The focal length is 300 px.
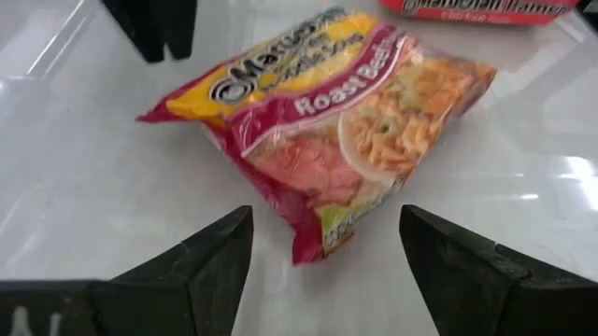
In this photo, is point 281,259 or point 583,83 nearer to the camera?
point 281,259

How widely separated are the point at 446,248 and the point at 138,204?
0.404ft

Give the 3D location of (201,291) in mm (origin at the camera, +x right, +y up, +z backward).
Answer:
(-21, -26, -65)

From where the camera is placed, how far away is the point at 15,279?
0.378ft

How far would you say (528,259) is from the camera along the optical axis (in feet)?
0.216

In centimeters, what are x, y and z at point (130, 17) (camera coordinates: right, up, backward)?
(-8.4, 7.5, -14.6)

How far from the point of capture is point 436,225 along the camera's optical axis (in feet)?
0.285

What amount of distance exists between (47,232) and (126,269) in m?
0.041

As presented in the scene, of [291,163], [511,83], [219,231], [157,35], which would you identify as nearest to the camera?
[219,231]

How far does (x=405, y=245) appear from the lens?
10.4cm

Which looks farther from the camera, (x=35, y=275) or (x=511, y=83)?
(x=511, y=83)

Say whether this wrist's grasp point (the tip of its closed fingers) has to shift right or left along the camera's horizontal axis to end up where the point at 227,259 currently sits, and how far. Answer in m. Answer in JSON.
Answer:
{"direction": "left", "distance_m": 0.029}

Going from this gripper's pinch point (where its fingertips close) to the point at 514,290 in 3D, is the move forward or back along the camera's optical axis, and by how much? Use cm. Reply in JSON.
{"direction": "back", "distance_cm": 5.2}

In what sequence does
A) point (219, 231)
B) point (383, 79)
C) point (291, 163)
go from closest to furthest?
point (219, 231) < point (291, 163) < point (383, 79)

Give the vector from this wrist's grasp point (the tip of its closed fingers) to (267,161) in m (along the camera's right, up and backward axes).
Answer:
(-0.023, 0.023, -0.002)

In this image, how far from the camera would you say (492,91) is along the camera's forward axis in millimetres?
176

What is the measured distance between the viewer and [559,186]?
14.1 cm

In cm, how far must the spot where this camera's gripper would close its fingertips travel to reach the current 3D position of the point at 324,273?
2.3

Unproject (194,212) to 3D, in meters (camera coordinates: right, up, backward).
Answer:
(-0.047, -0.018, -0.132)

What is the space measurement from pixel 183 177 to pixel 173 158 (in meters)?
0.013

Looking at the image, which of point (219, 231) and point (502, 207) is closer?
point (219, 231)

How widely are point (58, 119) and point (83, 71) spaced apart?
3.9cm

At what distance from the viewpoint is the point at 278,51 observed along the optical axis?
0.493 feet

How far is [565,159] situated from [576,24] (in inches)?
5.27

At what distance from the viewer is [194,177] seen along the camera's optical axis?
14.2cm

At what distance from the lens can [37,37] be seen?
0.198 meters

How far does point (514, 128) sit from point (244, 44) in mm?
167
